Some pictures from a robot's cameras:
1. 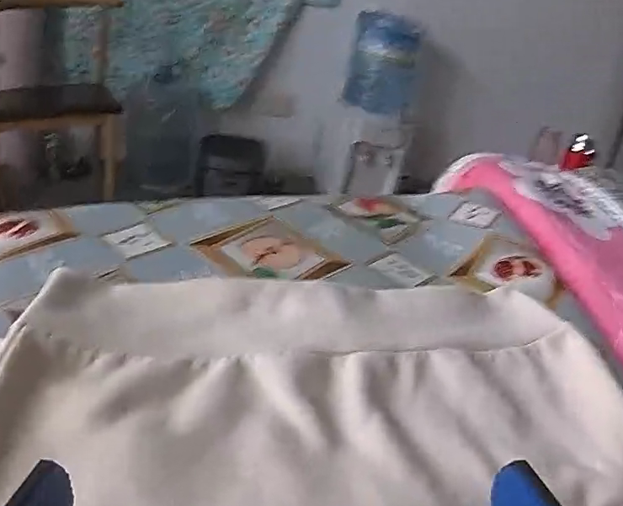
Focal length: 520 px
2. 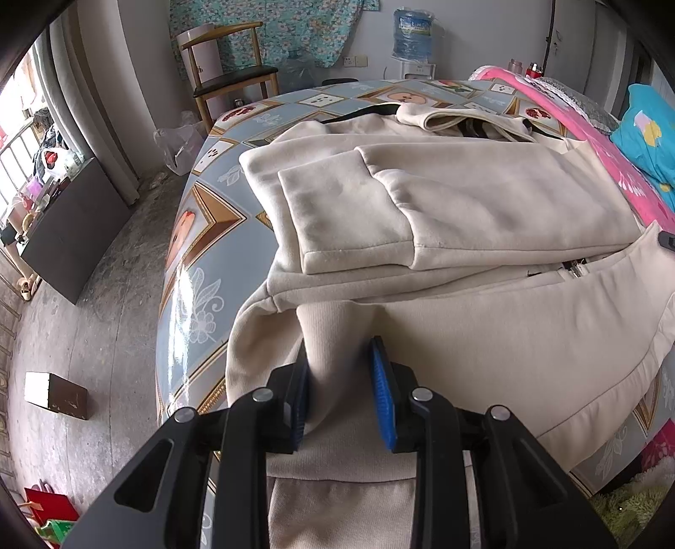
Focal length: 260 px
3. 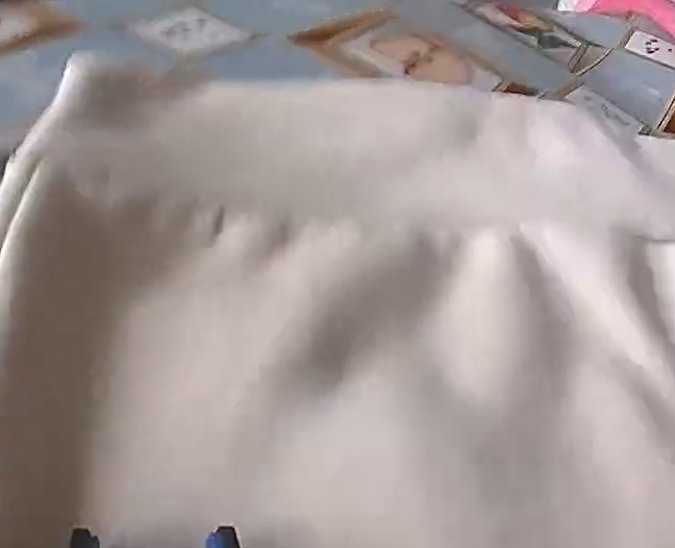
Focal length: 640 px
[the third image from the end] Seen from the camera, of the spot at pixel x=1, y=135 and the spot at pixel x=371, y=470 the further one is the spot at pixel x=1, y=135.
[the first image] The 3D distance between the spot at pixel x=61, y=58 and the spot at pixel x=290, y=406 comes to 179cm.
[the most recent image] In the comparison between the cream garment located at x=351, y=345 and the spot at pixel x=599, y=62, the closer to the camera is the cream garment located at x=351, y=345.
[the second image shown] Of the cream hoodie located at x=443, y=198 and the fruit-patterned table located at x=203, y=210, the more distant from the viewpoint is the fruit-patterned table.
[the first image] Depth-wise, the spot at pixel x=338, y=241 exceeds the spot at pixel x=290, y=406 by 28cm.
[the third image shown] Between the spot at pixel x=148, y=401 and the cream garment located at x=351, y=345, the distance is 5cm.
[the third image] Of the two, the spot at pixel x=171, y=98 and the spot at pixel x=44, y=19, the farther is the spot at pixel x=44, y=19.
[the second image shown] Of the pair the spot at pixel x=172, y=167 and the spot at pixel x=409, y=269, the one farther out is the spot at pixel x=172, y=167.
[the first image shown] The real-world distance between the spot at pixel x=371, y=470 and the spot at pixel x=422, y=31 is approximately 174cm.
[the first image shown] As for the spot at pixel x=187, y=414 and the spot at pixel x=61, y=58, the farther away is the spot at pixel x=61, y=58.
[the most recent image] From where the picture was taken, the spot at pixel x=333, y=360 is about 16cm away.
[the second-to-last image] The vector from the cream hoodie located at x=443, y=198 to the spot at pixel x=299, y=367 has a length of 14cm.
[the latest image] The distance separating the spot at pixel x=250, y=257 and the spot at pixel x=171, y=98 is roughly 9cm.
